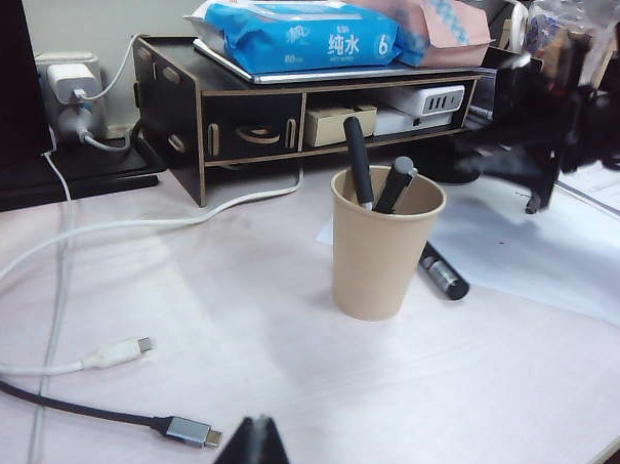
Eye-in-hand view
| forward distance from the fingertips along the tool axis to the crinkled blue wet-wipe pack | 382 millimeters |
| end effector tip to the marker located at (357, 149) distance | 249 millimeters |
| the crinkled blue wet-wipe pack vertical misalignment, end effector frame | up 43 millimeters |
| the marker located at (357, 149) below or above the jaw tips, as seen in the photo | above |
